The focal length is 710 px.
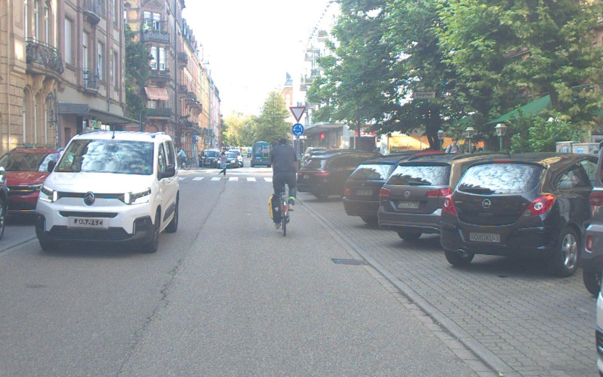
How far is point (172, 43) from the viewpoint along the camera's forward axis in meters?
75.9

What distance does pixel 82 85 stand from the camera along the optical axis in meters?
33.0

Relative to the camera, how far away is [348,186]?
1541 centimetres

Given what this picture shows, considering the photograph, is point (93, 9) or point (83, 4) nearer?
point (83, 4)

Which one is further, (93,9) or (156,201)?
(93,9)

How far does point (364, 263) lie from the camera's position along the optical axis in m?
10.7

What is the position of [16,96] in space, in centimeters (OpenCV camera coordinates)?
(-968, -296, 2364)

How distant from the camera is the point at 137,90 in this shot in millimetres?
66155

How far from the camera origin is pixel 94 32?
117 feet

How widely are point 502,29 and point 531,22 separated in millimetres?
1195

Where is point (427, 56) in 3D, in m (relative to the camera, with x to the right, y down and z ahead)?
(4.84, -4.84, 27.65)

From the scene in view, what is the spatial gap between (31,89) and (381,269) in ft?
64.0

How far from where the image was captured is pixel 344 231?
14.5 metres

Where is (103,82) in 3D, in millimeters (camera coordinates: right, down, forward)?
(-10802, -5509, 38276)

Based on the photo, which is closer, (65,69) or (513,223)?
(513,223)

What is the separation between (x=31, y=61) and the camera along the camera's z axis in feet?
80.6

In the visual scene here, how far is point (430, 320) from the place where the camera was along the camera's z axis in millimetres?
7105

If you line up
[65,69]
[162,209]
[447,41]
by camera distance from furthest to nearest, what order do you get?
[65,69] → [447,41] → [162,209]

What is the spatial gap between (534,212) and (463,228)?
1.04m

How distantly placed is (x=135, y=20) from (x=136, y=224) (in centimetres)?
5928

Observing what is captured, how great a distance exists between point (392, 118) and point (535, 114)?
1279cm

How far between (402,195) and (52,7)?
2147 centimetres

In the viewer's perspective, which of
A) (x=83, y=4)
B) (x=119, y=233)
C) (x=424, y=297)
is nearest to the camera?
(x=424, y=297)
